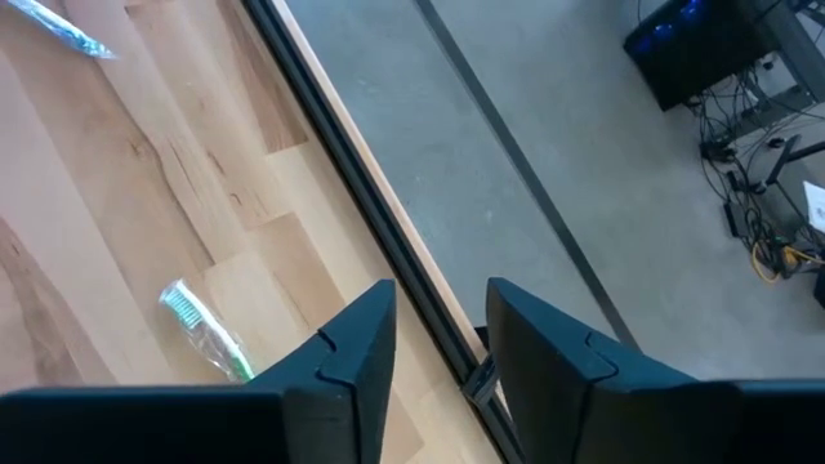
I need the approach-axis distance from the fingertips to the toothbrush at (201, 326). About 0.16 m.
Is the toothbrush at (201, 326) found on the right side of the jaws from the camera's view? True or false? False.
